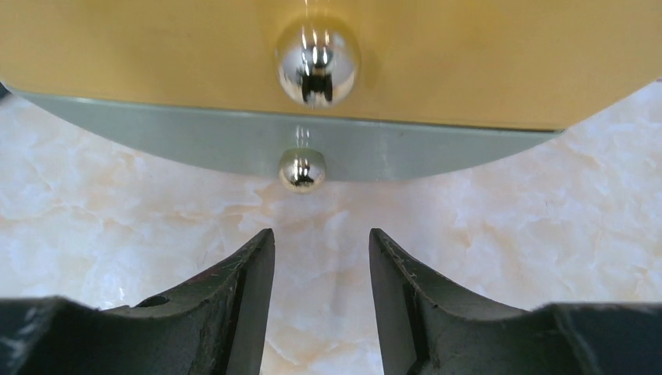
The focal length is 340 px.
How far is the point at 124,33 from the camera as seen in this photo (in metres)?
0.10

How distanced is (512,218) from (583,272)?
2.26 inches

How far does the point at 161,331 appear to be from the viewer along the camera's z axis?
4.7 centimetres

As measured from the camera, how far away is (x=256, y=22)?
9.1 centimetres

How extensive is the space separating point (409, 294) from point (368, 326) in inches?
5.24

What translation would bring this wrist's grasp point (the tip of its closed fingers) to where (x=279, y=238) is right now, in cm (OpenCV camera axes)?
(-2.8, 1.0, 6.3)

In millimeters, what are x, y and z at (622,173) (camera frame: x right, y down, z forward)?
(212, -12, 242)

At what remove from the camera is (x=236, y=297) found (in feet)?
0.28

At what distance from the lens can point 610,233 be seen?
230mm

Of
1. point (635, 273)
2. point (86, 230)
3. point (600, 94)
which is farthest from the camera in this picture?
point (635, 273)

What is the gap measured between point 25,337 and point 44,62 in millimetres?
112

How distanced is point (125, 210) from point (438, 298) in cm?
20.2

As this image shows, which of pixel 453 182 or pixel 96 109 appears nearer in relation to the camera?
pixel 96 109

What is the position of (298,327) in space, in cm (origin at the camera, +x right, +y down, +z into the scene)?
(-1.9, 8.2, 19.9)

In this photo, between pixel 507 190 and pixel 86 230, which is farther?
pixel 507 190

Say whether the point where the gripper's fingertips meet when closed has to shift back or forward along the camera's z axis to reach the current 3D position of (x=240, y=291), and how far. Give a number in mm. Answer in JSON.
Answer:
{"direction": "back", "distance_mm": 60}

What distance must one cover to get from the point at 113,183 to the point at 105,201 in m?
0.01

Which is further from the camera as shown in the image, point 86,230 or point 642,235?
point 642,235

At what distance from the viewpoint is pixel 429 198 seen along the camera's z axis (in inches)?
8.89

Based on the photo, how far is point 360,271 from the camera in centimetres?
21.0

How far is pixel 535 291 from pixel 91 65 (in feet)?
0.84

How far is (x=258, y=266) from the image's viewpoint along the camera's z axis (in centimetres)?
10.9

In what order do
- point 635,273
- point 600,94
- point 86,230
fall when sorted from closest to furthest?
point 600,94
point 86,230
point 635,273

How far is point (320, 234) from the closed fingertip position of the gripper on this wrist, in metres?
0.07

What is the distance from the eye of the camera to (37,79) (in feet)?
0.37

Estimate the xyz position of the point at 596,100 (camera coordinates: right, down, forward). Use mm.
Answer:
(91, -31, 115)

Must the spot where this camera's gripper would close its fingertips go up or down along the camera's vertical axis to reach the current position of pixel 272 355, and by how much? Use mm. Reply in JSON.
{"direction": "down", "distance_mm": 75}
